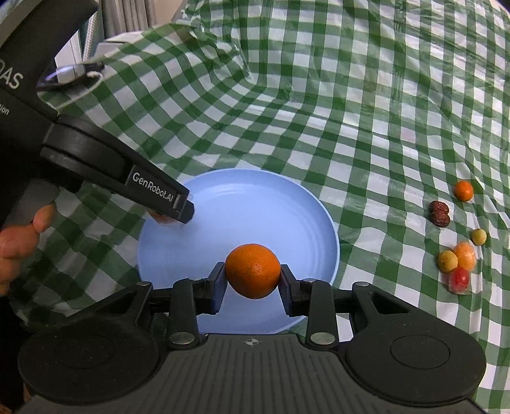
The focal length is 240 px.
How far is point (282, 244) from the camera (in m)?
0.243
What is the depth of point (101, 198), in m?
0.258
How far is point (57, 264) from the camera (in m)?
0.185
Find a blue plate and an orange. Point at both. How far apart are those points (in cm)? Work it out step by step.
Blue plate: at (239, 206), depth ≈ 27.2 cm
Orange: at (252, 267), depth ≈ 12.5 cm
Difference in the image plane ≈ 4.0 cm
Depth difference = 27.2 − 12.5 = 14.7 cm
Distance = √(difference in the image plane² + depth difference²) = √(4.0² + 14.7²) = 15.2 cm
